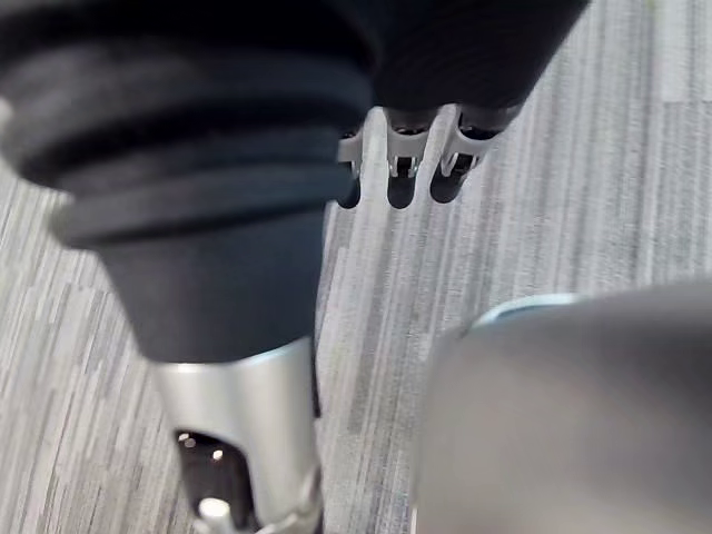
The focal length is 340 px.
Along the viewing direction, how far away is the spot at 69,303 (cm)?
113.7 cm, roughly.
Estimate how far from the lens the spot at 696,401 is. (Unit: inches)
It's roughly 5.1 in from the lens.
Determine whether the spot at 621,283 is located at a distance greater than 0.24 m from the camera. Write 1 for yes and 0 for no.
1
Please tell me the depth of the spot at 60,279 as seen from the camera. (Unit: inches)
It's 47.1 in away.
